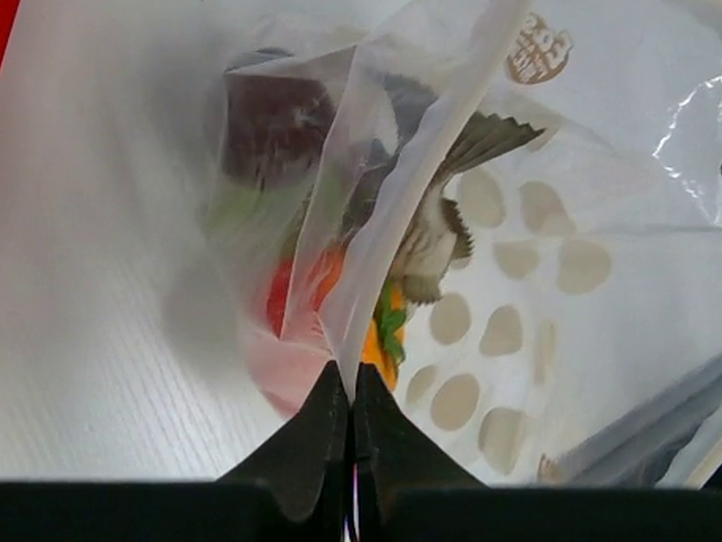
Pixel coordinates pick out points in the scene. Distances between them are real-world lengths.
how far apart the spot at (217,182) and the spot at (87,18) 0.103m
how far apart the spot at (590,405) and the spot at (19,152) 0.436m
how far apart the spot at (30,365) and the spot at (29,378) 0.006m
What's the front-to-back distance from the spot at (19,152) to the spot at (217,182), relative to the camera? 0.046m
What is the distance between the camera and the spot at (251,376)? 0.353m
closest to cam between the spot at (590,405) and the spot at (29,378)? the spot at (29,378)
